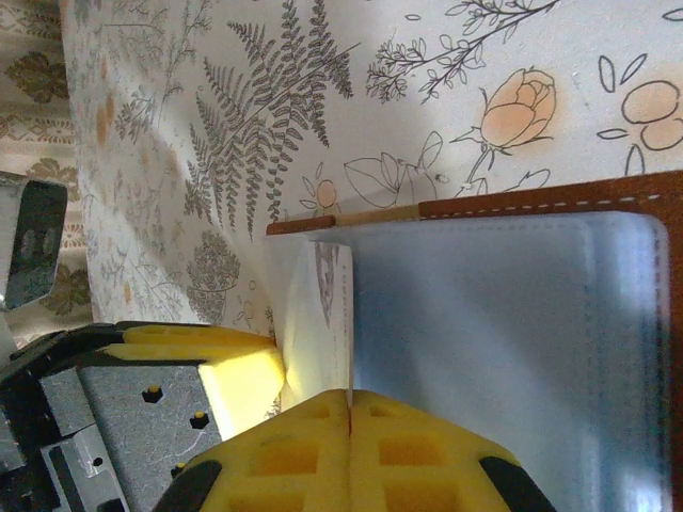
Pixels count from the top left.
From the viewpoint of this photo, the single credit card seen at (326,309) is 13 cm away.
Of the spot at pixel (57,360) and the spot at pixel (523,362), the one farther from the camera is the spot at pixel (57,360).
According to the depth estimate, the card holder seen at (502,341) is 9 cm from the camera.
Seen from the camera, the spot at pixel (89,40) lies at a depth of 40 cm.
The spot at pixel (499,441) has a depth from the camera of 9 cm.
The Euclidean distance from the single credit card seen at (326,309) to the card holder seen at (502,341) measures 6 cm.
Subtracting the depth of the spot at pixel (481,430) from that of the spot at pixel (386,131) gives 3 cm.
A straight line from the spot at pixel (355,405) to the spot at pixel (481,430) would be 3 cm long.
